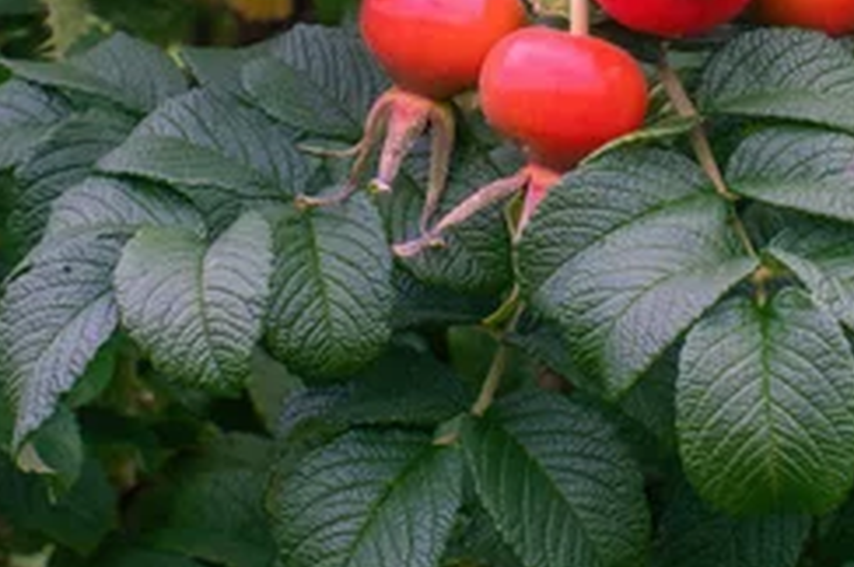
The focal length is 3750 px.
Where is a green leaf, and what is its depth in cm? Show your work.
Position in the image: (68, 295)
Endpoints: (15, 439), (124, 187)
Apparent size = √((124 − 15)² + (439 − 187)²) = 275 px
True size ≈ 3.3 cm
Distance from the camera = focal length × true size / apparent size = 3750 × 3.3 / 275 = 45.0 cm
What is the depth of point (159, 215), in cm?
45.4
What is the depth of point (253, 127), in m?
0.470
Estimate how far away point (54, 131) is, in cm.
48.5
